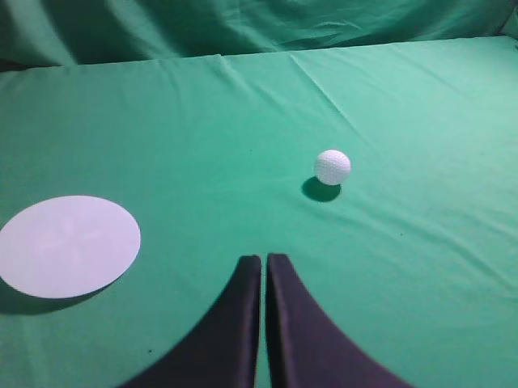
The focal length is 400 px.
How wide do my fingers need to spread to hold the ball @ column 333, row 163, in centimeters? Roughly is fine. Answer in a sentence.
The real-world width of the ball @ column 333, row 163 is close to 4 centimeters.
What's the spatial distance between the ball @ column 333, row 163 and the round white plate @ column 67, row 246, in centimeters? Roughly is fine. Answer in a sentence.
The ball @ column 333, row 163 and the round white plate @ column 67, row 246 are 25 centimeters apart.
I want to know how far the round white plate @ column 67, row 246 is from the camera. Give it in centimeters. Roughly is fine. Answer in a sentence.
The camera is separated from the round white plate @ column 67, row 246 by 33 centimeters.
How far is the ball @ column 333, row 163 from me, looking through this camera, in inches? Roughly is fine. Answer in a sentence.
The distance between the lens and the ball @ column 333, row 163 is 16 inches.
